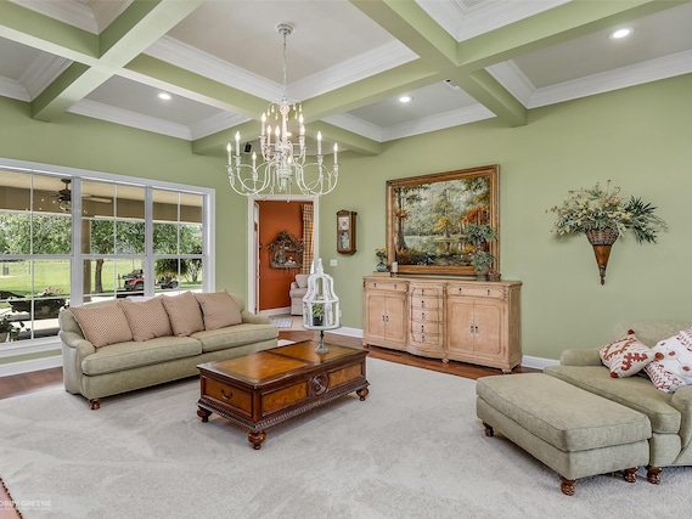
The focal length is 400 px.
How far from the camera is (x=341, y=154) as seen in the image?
22.0 ft

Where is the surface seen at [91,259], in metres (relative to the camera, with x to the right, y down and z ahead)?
(-3.23, 0.00, 5.12)

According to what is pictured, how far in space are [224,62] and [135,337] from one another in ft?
9.34

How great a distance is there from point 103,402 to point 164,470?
1517 mm

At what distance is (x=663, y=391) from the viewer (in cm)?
252

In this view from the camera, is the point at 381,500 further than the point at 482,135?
No

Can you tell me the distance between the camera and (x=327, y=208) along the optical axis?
6.94 metres

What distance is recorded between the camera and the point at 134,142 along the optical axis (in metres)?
5.45

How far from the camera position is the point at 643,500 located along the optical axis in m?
2.13

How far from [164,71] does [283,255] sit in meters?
5.95

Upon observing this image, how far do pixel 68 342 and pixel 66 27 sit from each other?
2614mm

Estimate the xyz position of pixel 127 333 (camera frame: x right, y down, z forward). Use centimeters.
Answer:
(-215, 73, 396)

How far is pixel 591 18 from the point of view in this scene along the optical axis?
8.76ft

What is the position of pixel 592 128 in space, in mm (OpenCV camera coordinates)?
(2694, -1432, 4298)

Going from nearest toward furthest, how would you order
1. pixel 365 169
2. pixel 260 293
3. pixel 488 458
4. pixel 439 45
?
pixel 488 458
pixel 439 45
pixel 365 169
pixel 260 293

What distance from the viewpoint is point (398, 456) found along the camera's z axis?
261 centimetres

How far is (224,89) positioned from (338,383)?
10.2ft

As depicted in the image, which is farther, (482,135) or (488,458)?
(482,135)

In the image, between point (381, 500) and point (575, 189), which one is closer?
point (381, 500)

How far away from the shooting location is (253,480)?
7.69 ft

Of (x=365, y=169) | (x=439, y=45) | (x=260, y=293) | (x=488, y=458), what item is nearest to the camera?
(x=488, y=458)

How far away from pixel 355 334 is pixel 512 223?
9.83 feet

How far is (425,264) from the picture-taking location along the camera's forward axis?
5618 millimetres
